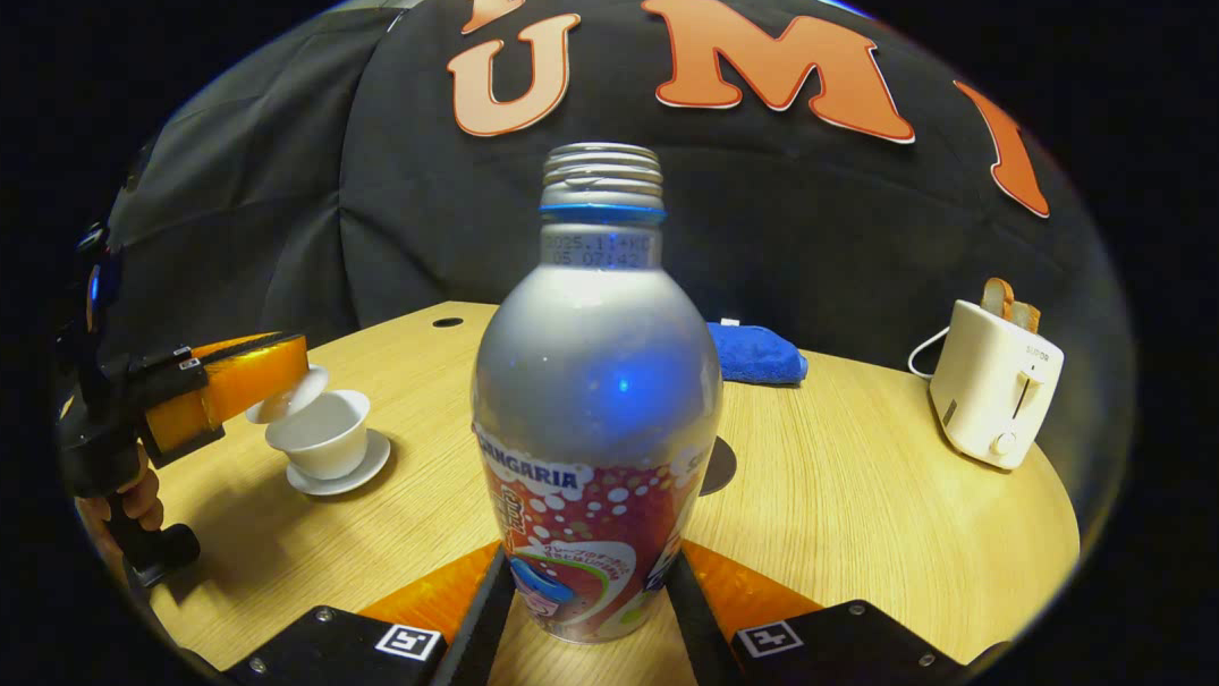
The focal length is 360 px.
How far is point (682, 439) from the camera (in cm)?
7.8
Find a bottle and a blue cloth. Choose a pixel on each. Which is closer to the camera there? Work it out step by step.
Bottle: at (599, 378), depth: about 7.0 cm
Blue cloth: at (760, 358), depth: about 39.7 cm
Depths: 7.0 < 39.7
Closer: bottle
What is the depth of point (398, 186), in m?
0.620
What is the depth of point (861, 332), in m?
0.424
